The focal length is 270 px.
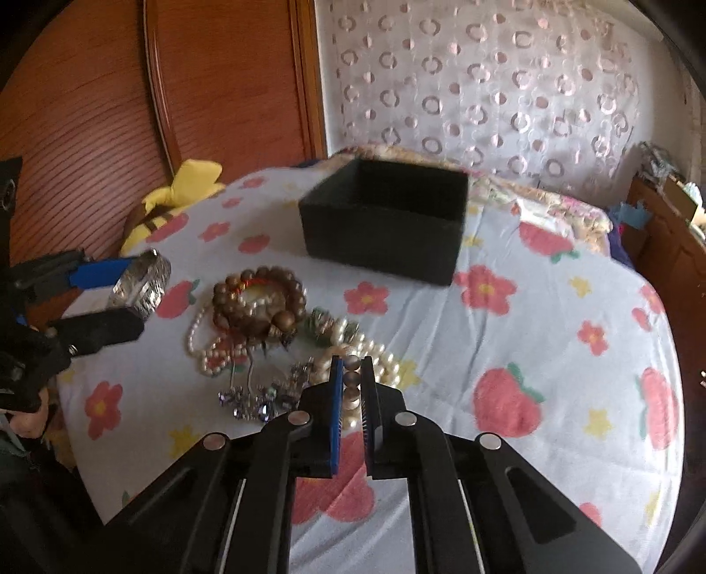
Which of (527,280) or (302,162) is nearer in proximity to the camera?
(527,280)

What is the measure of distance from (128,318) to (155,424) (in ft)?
0.299

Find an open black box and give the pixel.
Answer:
(384, 225)

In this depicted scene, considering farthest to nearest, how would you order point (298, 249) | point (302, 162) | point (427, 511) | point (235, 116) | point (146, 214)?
1. point (302, 162)
2. point (235, 116)
3. point (146, 214)
4. point (298, 249)
5. point (427, 511)

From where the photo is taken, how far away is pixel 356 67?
4.972 ft

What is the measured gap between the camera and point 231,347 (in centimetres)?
17.3

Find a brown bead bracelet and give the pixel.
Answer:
(260,300)

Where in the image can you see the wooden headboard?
(88, 110)

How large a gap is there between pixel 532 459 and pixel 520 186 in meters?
1.270

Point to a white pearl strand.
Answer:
[351, 390]

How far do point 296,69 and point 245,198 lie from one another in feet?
3.417

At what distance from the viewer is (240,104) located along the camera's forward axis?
0.767 metres

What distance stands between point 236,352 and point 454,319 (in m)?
0.153

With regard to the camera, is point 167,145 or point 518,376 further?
point 167,145

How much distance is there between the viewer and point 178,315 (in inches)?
7.92

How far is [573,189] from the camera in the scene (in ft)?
4.378

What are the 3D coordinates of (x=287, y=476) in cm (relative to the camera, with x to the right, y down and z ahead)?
(-1.6, 4.5, 5.6)

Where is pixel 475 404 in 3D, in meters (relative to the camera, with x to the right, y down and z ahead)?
(0.072, 0.061, 0.137)

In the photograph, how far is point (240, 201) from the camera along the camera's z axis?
1.177 feet

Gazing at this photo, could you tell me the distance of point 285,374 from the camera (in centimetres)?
16.1

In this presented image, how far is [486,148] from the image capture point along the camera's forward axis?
5.042 feet
